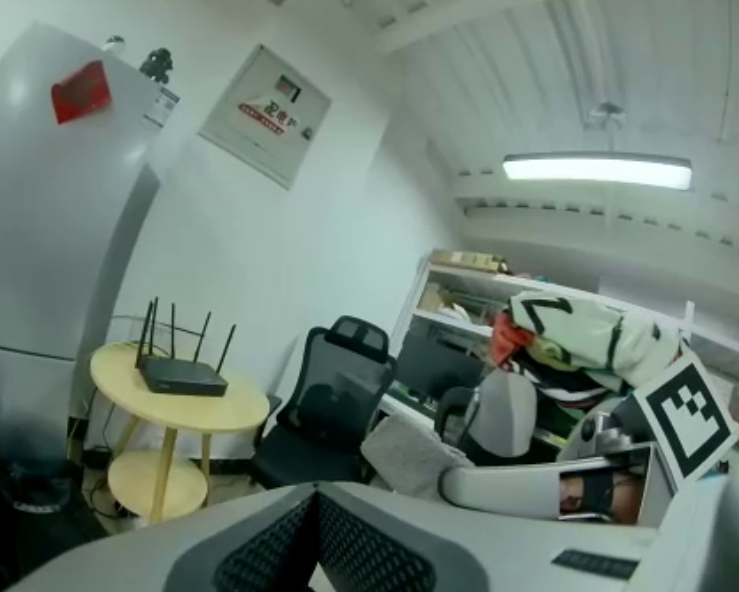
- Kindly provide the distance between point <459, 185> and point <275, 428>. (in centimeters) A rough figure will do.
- Around 297 centimeters.
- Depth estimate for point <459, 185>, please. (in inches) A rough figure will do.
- Around 116 inches.
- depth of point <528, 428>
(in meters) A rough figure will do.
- Around 0.33 meters.
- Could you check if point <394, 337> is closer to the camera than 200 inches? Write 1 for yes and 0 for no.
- 1
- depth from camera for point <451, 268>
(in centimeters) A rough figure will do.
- Around 247 centimeters.
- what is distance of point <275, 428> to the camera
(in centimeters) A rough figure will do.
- Around 118 centimeters.
